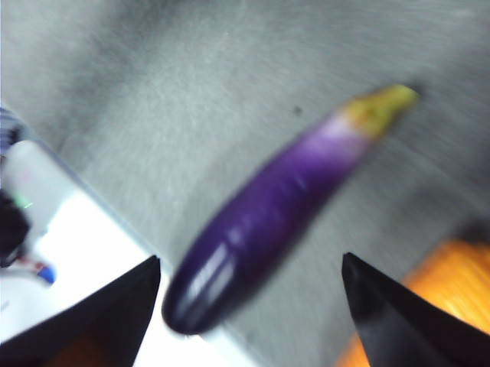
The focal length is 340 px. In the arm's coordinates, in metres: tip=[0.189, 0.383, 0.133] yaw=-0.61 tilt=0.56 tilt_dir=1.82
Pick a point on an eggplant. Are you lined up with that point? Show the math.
Eggplant: pixel (276, 210)
Going straight down, the gripper lands at: (322, 228)
Gap right in the picture ≈ -0.022 m
Gap up in the picture ≈ 0.013 m
Picture right, in the arm's axes = (cos(yaw), sin(yaw)) = (cos(-0.61), sin(-0.61)) = (0.820, -0.573)
Picture up, in the arm's axes = (-sin(yaw), cos(yaw)) = (0.573, 0.820)
Move = gap right × picture right + gap up × picture up = -0.022 × (0.820, -0.573) + 0.013 × (0.573, 0.820) = (-0.011, 0.023) m
Goal = tip + move = (0.189, 0.383) + (-0.011, 0.023) = (0.178, 0.406) m
Length of the move = √((-0.011)² + 0.023²) = 0.025 m
Lined up (within 0.02 m)? 0.025 ≥ 0.02, so no
